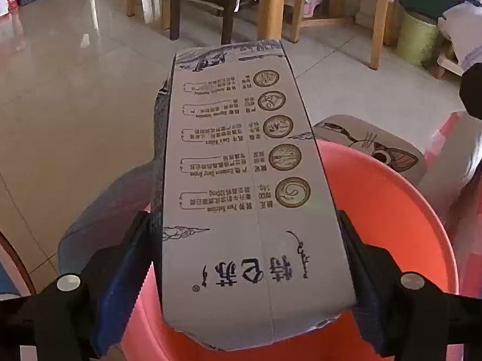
**For the grey-white milk carton near 249,203 and the pink bucket near 403,203, which is farther from the camera?**
That would be the pink bucket.

**Planning a pinch grasp on the grey-white milk carton near 249,203: how wide is it? Use millimeters.**
Around 54 millimeters across.

